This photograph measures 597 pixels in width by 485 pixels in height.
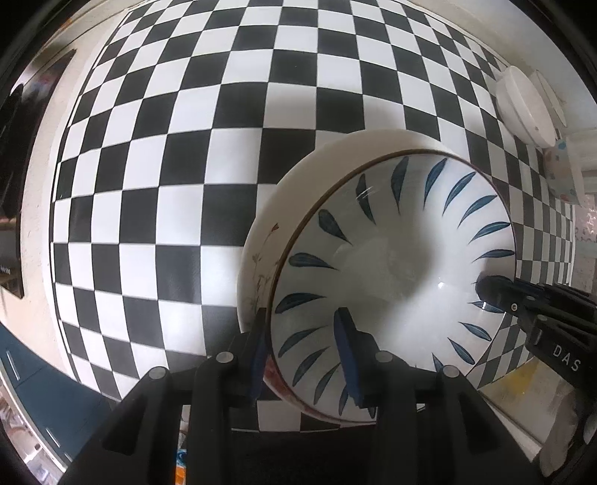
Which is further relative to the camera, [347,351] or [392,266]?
[392,266]

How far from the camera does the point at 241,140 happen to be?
14.9 cm

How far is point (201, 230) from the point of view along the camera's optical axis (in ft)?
0.498

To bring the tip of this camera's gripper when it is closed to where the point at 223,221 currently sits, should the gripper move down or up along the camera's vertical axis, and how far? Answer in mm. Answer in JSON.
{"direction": "up", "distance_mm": 57}

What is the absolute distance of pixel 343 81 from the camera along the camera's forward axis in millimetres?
150

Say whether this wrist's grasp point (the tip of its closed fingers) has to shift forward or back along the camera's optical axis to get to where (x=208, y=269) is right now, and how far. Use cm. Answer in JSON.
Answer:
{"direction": "forward", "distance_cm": 2.4}

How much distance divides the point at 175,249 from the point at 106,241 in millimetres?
72

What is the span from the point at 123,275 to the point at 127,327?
0.047 metres

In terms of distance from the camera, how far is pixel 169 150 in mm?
143

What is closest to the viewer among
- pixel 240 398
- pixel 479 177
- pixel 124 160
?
pixel 240 398

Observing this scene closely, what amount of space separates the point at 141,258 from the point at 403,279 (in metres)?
0.204

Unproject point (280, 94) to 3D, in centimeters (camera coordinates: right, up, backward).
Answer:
(-1.5, 12.2, -14.7)

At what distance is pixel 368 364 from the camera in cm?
7.3

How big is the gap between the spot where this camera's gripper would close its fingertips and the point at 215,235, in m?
0.078

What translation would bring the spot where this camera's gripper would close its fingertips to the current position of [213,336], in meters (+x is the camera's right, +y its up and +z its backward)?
(-0.066, -0.030, -0.029)

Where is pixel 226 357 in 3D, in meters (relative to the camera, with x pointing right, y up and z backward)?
(-0.027, -0.039, -0.076)

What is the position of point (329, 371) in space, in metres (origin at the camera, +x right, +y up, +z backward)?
(0.020, -0.081, -0.139)

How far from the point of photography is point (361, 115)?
6.12 inches

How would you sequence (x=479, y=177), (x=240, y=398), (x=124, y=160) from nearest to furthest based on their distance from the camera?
(x=240, y=398) < (x=479, y=177) < (x=124, y=160)

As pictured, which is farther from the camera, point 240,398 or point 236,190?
point 236,190

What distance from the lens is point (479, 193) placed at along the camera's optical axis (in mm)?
121

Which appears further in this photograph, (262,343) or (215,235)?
(215,235)

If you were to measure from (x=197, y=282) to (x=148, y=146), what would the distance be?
0.385 ft

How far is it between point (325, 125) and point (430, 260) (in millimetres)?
132

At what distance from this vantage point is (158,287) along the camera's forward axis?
0.497 ft

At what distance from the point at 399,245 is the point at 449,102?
0.565ft

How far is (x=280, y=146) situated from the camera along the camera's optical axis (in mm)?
153
